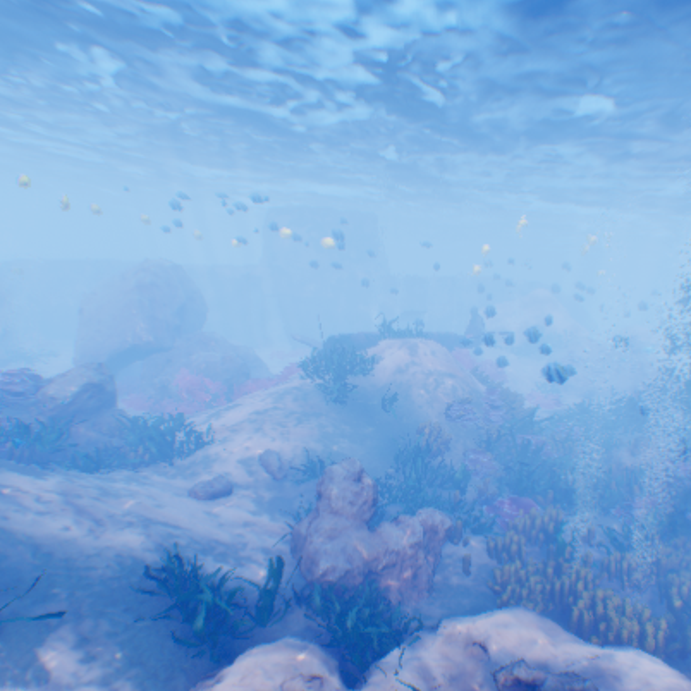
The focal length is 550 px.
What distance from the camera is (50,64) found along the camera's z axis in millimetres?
23128

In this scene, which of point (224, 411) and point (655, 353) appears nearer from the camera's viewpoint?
point (224, 411)

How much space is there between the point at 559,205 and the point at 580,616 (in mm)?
41243

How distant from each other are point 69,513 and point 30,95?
24.5 m

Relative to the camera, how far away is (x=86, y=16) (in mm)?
18253

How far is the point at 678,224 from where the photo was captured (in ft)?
160

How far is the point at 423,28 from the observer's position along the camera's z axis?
16174mm

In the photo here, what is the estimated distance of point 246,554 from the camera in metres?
10.7

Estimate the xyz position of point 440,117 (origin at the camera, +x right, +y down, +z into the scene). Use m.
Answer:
(4.21, -9.48, 24.26)

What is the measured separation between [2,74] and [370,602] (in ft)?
86.0

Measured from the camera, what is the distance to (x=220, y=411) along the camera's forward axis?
17.8 meters

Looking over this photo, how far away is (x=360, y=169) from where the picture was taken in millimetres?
37512

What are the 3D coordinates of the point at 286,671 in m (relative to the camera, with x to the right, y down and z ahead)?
(-0.77, 4.35, 6.99)

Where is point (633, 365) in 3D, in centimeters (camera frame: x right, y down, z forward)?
(1769, 127, 3196)

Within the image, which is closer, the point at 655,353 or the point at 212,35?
the point at 212,35

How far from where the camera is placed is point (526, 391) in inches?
1192

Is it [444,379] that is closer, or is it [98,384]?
[98,384]

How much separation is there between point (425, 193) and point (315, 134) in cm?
1721

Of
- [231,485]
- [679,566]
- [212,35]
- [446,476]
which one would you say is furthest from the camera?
[212,35]

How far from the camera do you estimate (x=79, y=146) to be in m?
39.4

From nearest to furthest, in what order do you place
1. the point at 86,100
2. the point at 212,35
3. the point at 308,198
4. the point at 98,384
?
the point at 98,384, the point at 212,35, the point at 86,100, the point at 308,198

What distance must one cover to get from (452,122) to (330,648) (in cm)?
2246

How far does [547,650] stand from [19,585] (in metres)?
7.53
